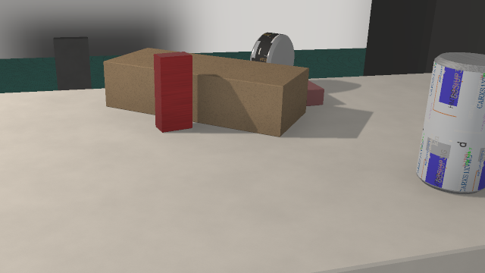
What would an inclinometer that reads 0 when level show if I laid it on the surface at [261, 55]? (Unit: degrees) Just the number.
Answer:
68
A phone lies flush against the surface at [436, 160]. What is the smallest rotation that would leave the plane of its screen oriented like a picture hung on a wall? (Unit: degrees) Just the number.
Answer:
0
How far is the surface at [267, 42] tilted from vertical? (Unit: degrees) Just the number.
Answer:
52
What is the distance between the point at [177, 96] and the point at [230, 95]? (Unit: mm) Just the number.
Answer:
63
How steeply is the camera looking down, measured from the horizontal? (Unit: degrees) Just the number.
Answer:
21
